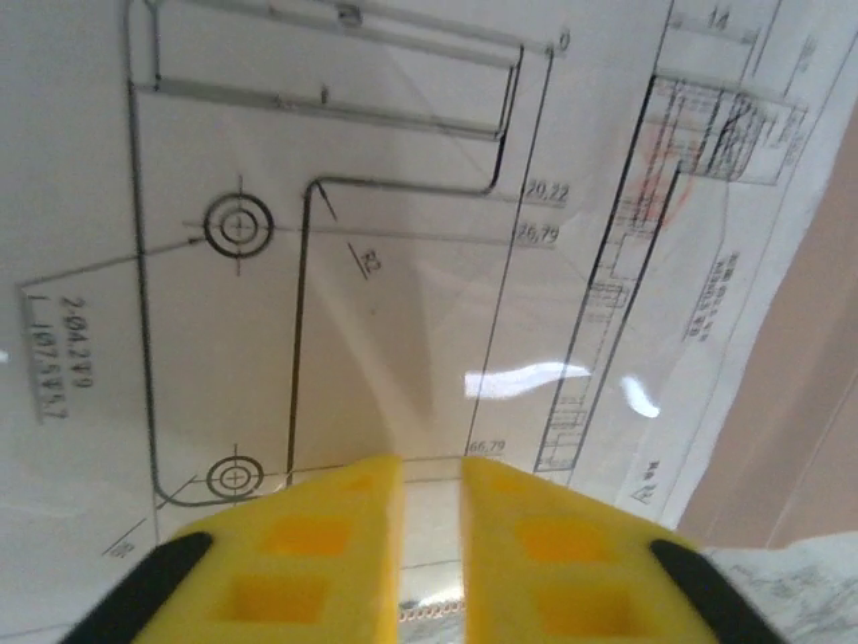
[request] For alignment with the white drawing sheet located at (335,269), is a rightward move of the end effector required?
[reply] no
